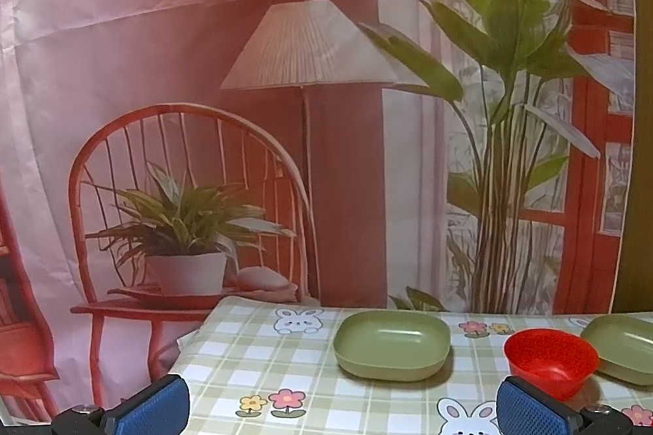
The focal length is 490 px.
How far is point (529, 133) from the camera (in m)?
0.685
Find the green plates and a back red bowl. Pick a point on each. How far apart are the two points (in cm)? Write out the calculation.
Green plates: pixel (391, 346), depth: about 68.5 cm
Back red bowl: pixel (550, 362), depth: about 57.2 cm
Gap across the image: about 19.7 cm
Depth gap = 68.5 - 57.2 = 11.3 cm
Total distance = sqrt(gap across the image^2 + depth gap^2) = sqrt(19.7^2 + 11.3^2) = 22.7 cm
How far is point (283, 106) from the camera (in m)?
0.713
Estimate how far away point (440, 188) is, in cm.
75.6
